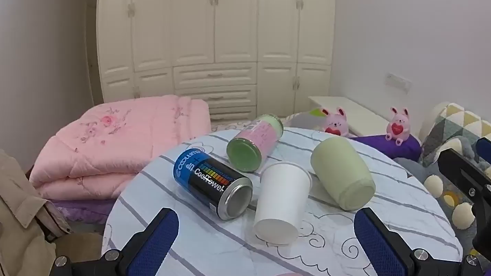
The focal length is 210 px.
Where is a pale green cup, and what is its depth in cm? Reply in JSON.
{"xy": [342, 178], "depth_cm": 27.6}
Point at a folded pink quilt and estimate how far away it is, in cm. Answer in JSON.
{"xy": [121, 149], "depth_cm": 71.4}
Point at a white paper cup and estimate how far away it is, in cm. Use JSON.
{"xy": [282, 203], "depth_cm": 23.0}
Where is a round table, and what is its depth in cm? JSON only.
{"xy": [207, 266], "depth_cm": 20.2}
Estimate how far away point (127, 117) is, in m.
1.009
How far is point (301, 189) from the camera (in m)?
0.255
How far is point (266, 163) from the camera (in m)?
0.396
